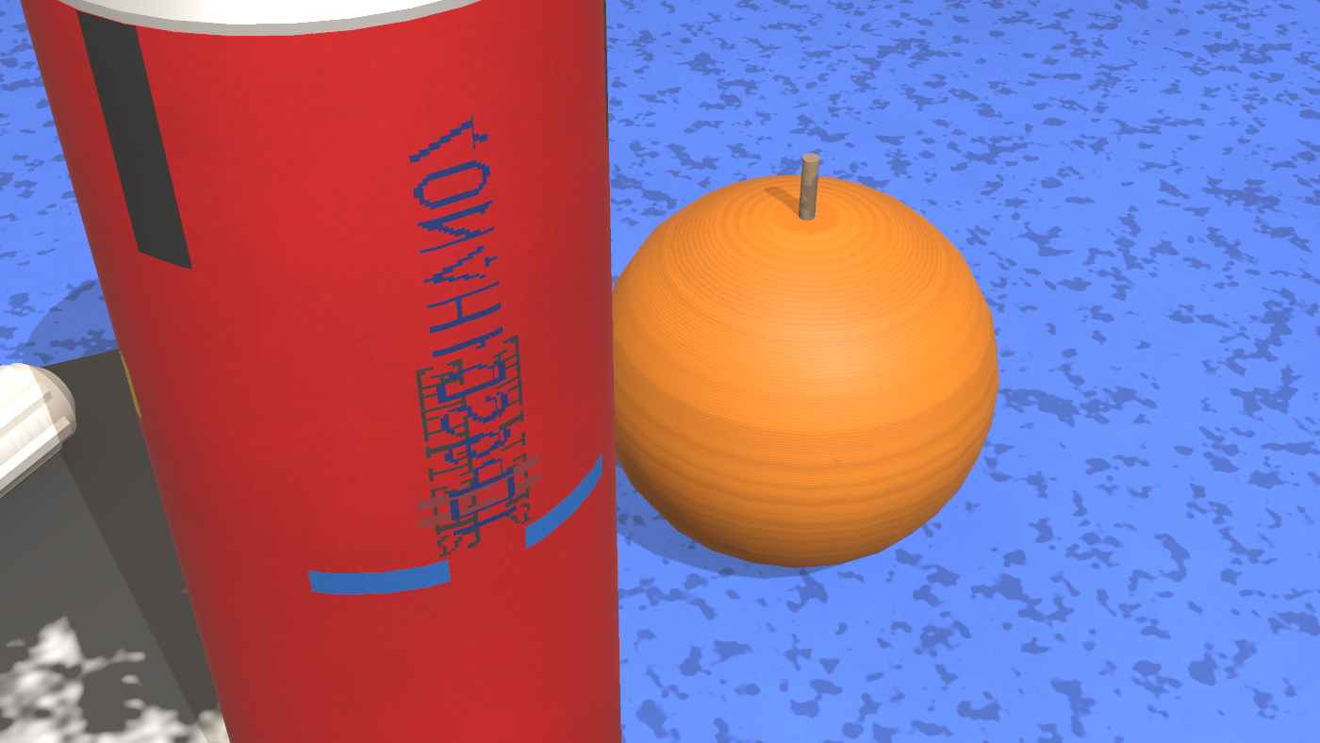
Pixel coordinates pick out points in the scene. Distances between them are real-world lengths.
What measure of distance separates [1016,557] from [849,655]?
0.037 m

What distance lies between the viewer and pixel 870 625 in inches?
9.64

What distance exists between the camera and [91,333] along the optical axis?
11.96 inches

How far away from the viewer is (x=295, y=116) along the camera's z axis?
0.122 meters

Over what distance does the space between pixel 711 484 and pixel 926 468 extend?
32 mm

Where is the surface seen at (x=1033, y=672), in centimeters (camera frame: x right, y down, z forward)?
(5.8, 4.7, 23.8)

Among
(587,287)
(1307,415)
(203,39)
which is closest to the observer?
(203,39)

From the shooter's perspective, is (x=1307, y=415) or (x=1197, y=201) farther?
(x=1197, y=201)

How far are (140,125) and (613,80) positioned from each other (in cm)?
26.7

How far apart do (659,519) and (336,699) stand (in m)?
0.101

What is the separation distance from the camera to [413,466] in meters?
0.148

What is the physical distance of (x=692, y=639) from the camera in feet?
0.796

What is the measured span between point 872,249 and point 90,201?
0.120 meters

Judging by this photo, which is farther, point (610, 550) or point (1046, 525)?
point (1046, 525)

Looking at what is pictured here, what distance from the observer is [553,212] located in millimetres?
142

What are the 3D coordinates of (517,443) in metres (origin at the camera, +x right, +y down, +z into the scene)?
(-0.014, 0.007, 0.153)

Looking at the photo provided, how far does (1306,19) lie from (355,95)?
360 mm

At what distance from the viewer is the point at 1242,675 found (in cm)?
23.7

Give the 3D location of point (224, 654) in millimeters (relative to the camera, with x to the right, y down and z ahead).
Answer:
(-50, 33, 175)

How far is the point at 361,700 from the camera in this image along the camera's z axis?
16.9 cm

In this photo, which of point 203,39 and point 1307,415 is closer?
point 203,39

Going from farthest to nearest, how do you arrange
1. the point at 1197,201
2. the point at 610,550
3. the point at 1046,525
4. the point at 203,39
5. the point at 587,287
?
the point at 1197,201, the point at 1046,525, the point at 610,550, the point at 587,287, the point at 203,39

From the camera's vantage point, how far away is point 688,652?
241 mm
